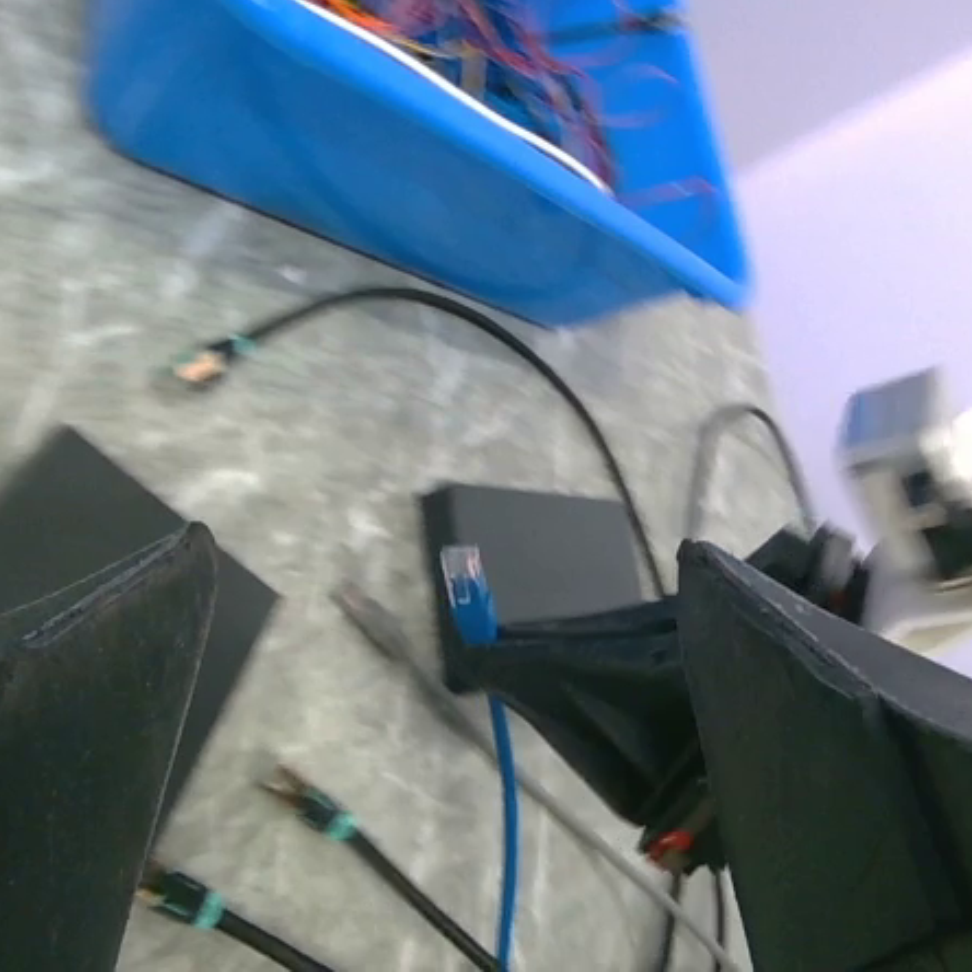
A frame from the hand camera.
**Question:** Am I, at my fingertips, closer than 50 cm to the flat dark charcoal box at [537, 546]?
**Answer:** yes

